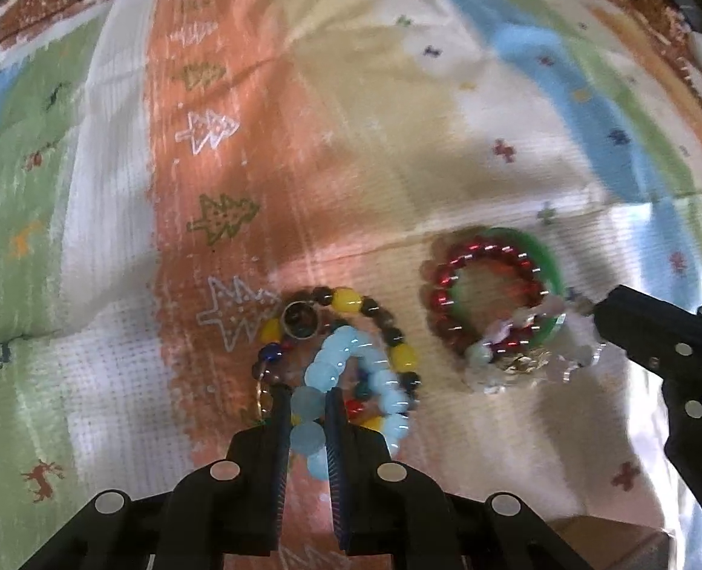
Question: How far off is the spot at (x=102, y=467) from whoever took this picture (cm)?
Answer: 13.7 cm

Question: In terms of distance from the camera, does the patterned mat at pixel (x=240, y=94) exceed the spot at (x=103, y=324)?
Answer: Yes

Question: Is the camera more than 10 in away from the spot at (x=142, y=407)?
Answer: No

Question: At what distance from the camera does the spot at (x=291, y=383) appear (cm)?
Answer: 17.0 cm

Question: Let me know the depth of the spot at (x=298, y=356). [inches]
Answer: 6.9 in

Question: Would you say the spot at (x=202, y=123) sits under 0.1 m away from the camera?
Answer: No

